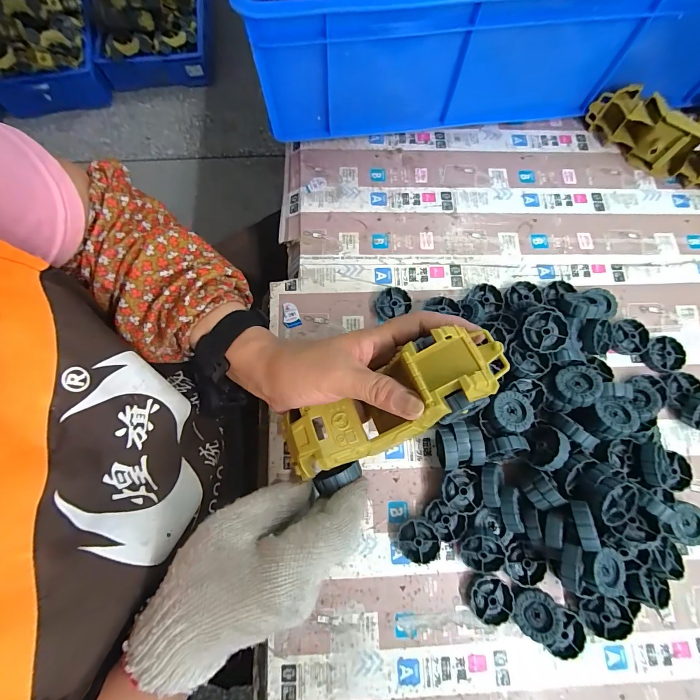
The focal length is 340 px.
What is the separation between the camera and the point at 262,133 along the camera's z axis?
1357mm

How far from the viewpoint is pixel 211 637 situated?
0.196 meters

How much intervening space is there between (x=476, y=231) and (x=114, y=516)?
0.439 metres

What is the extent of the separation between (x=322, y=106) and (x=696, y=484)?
1.910 ft

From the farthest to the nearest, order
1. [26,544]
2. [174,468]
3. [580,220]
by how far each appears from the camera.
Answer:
[580,220]
[174,468]
[26,544]

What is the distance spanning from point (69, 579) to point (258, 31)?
0.445 metres

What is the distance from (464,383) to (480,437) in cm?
13.0

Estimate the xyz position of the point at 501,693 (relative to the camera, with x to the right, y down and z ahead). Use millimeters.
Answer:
(136, 307, 301)

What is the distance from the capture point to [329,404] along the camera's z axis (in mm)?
255

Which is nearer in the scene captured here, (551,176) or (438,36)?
(438,36)

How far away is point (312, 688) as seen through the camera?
11.59 inches

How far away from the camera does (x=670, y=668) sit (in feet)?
1.004

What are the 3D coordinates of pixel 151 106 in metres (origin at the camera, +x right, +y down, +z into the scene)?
(-0.838, -1.026, 1.418)

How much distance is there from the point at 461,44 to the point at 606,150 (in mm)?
249

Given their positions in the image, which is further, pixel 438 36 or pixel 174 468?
pixel 438 36

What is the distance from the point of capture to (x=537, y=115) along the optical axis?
0.452 m

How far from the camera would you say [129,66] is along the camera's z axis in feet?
4.411

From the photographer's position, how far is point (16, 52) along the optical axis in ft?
4.002

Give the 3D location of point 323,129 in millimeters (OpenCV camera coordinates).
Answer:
(-34, -282, 430)

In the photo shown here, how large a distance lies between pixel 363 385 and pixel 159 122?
5.559 ft

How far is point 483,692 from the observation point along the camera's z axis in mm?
299

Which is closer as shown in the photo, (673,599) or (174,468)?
(174,468)

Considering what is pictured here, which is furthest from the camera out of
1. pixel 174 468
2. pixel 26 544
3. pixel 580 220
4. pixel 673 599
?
pixel 580 220
